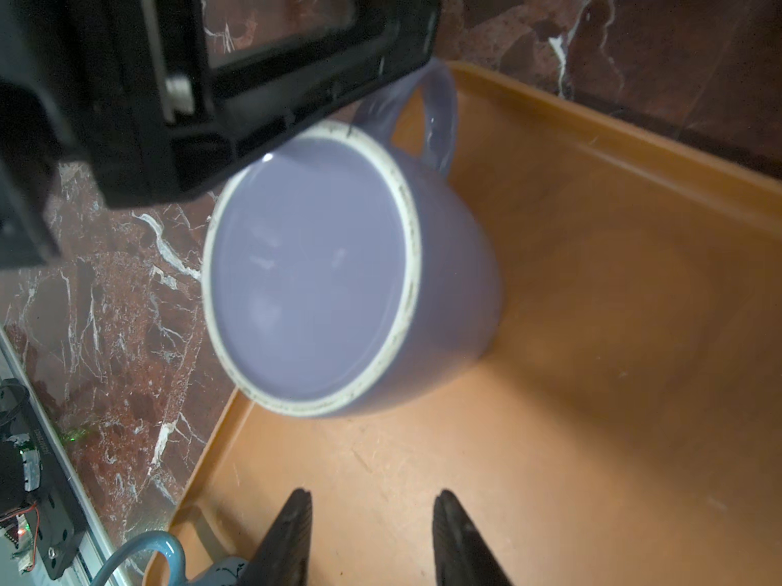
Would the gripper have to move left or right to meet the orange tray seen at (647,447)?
Right
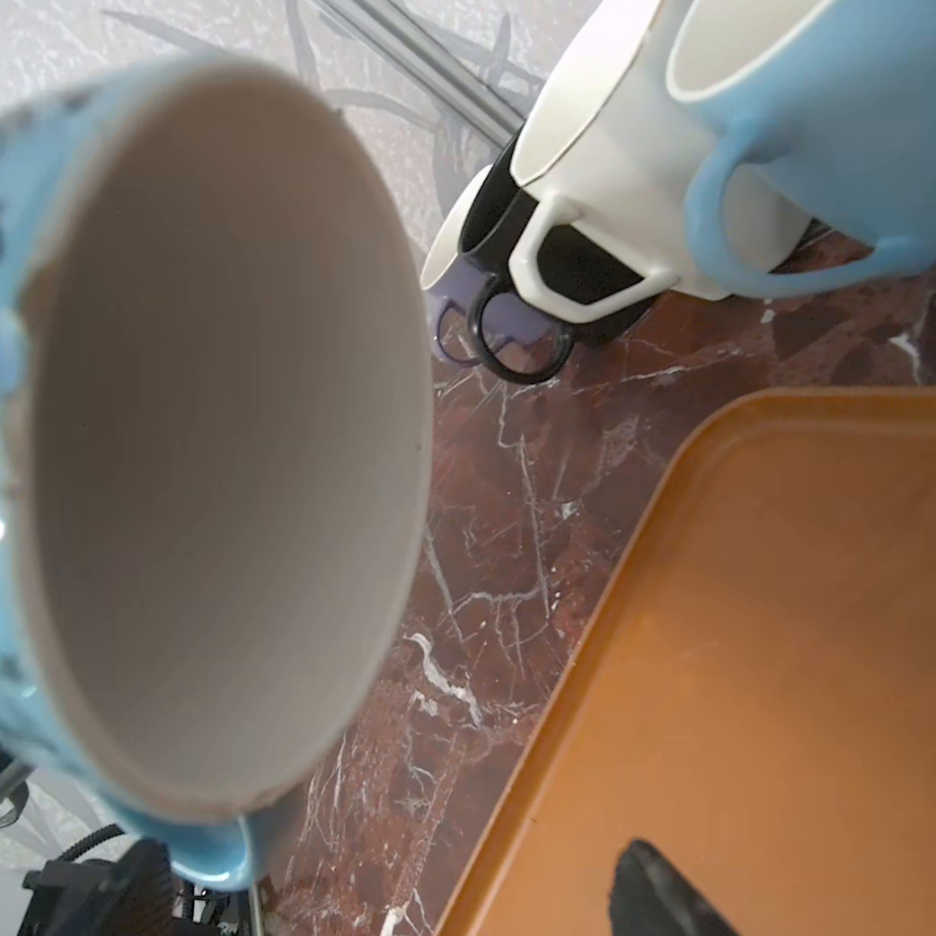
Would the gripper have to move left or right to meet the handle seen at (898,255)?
Right
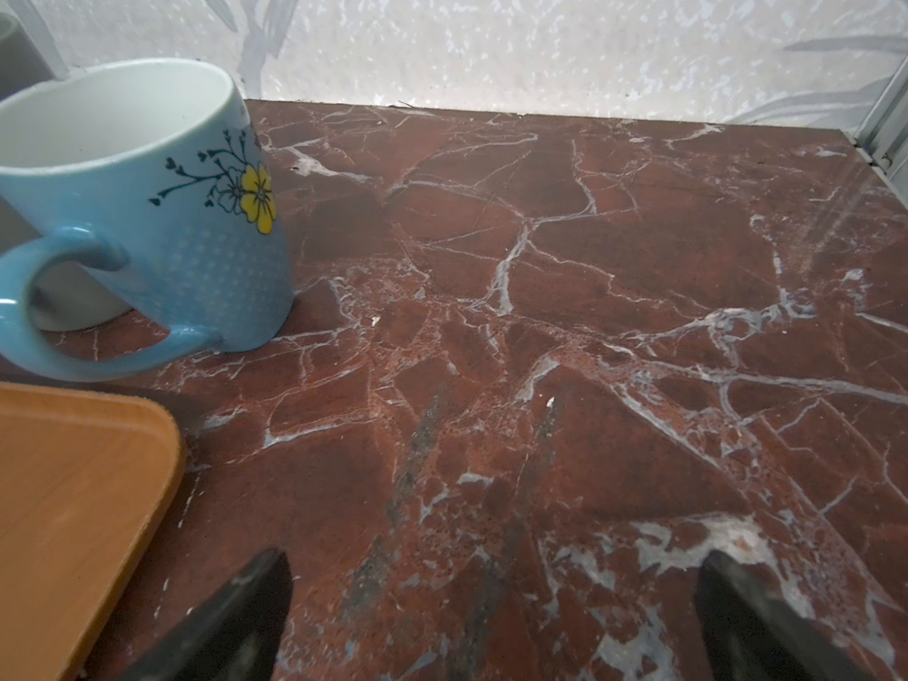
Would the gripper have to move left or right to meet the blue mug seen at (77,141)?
Left
